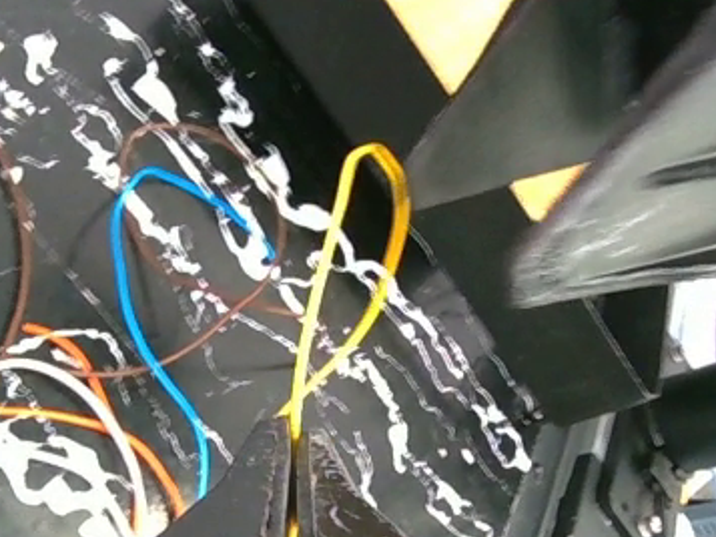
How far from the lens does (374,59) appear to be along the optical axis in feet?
1.089

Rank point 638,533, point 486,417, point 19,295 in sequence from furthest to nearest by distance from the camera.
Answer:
point 638,533 → point 486,417 → point 19,295

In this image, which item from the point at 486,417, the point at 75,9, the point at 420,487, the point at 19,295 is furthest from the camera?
the point at 486,417

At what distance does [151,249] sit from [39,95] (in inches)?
2.60

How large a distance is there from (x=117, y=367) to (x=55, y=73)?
4.42 inches

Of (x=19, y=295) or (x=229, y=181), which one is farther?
(x=229, y=181)

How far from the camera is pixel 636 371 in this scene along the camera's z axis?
40.5 centimetres

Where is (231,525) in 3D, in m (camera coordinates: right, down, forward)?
(-0.015, 0.031, 0.091)

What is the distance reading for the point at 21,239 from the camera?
245 mm

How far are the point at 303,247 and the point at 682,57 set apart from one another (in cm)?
20.2

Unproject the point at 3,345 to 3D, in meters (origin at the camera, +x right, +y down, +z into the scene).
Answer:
(-0.106, 0.023, 0.227)

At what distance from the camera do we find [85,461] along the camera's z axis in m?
0.230

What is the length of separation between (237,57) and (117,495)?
0.211 metres

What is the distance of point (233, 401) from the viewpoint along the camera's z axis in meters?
0.282

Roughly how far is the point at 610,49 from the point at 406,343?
168 millimetres

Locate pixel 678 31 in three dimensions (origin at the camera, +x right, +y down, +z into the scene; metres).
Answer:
(0.089, -0.065, 0.229)

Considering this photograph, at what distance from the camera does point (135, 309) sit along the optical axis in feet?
0.876

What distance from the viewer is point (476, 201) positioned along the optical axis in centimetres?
34.8

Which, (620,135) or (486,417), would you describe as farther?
(486,417)

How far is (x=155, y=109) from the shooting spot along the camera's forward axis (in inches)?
12.31

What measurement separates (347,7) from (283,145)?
68 mm

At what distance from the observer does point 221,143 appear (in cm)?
33.3

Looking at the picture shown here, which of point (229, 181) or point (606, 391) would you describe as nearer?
point (229, 181)
